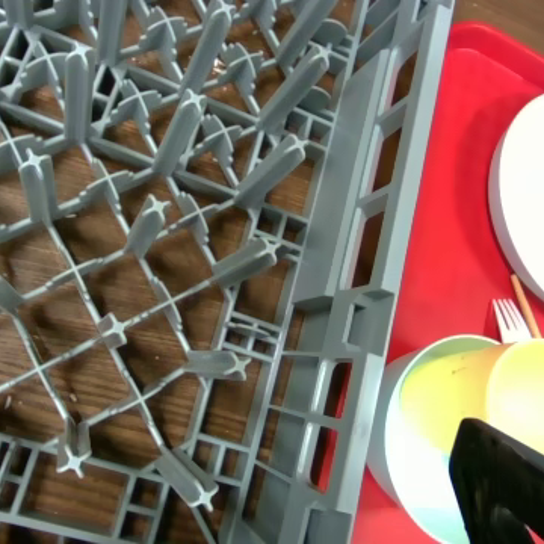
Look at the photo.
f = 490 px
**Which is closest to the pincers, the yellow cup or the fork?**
the yellow cup

